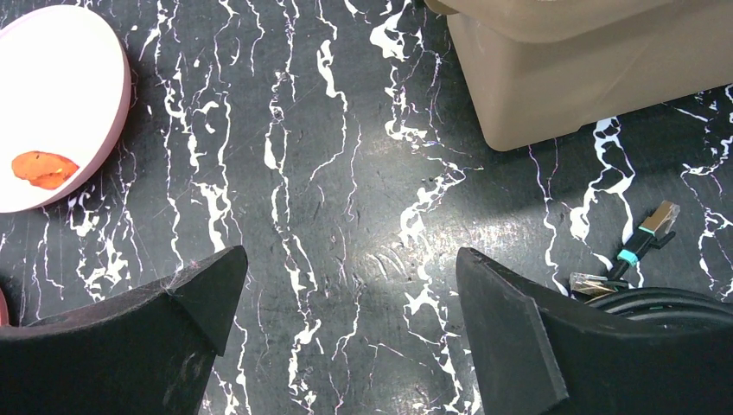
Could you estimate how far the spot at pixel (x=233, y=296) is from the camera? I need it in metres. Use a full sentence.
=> From the viewpoint of this photo, the spot at pixel (x=233, y=296) is 0.137 m away.
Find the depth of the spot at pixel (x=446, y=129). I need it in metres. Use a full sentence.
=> From the look of it, the spot at pixel (x=446, y=129) is 0.268 m from the camera.
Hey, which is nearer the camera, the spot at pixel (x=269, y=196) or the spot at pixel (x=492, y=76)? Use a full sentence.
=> Between the spot at pixel (x=492, y=76) and the spot at pixel (x=269, y=196), the nearer to the camera turns out to be the spot at pixel (x=492, y=76).
